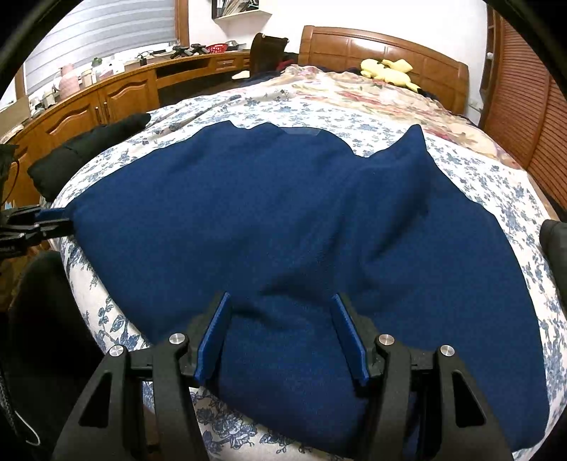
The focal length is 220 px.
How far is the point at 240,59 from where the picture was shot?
1.336 m

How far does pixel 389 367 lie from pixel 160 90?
58.37 inches

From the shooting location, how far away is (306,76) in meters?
1.193

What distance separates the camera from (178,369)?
0.061m

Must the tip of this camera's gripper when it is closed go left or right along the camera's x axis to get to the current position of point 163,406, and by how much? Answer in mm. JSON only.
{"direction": "left", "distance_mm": 34}

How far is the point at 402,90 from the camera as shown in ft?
3.571

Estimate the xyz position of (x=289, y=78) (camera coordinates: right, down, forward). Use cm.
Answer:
(4.9, -102.1, 113.5)

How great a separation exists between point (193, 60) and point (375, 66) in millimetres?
1247

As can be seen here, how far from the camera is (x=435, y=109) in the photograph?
101.6 centimetres

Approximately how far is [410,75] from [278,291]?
73.52 inches

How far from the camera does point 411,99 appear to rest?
104.1 centimetres

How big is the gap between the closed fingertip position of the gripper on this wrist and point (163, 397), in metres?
0.090

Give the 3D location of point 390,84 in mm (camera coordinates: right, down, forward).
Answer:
(752, -1089, 1126)

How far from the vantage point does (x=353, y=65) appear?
1248 millimetres

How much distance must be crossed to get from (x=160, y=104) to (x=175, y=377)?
4.750 ft

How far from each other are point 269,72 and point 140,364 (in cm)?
157.3

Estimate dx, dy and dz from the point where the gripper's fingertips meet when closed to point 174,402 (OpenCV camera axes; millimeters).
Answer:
(-32, 9, -83)

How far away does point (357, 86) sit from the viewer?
1112 millimetres

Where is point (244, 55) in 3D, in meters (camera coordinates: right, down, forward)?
(-0.302, -1.525, 1.347)

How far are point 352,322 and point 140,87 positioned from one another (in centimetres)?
133.6

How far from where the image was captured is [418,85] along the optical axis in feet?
3.687
